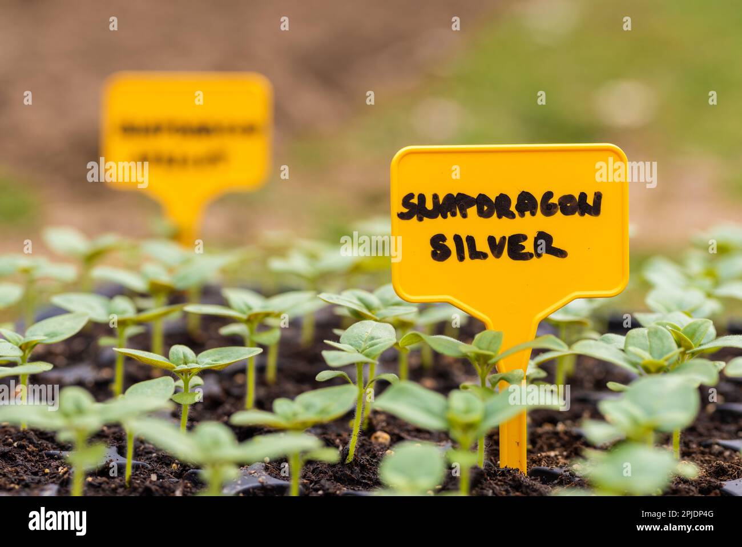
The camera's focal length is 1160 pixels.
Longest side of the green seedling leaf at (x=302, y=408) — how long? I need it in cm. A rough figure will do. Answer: 3 cm
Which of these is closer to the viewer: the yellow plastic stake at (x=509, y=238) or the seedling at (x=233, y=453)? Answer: the seedling
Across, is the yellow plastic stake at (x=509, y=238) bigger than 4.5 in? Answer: no
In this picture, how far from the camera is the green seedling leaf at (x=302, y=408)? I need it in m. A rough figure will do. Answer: 0.27 m
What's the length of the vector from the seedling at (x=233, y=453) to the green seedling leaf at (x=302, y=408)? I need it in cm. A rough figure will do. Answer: 3 cm
